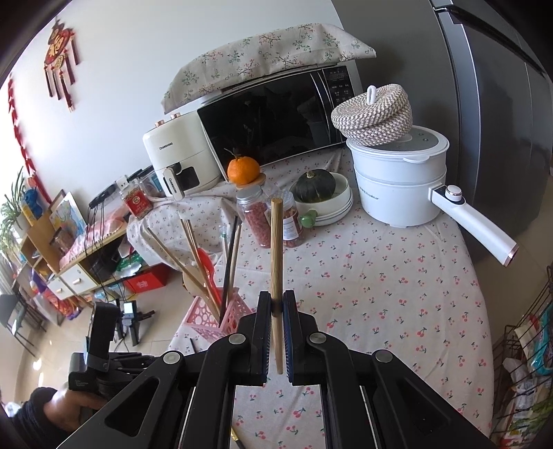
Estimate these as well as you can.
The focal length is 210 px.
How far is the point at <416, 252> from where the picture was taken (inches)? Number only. 14
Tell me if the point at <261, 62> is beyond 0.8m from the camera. no
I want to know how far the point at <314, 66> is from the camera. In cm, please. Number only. 43
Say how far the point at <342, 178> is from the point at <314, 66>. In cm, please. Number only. 33
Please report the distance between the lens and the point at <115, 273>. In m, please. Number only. 0.86
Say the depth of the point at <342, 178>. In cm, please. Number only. 50
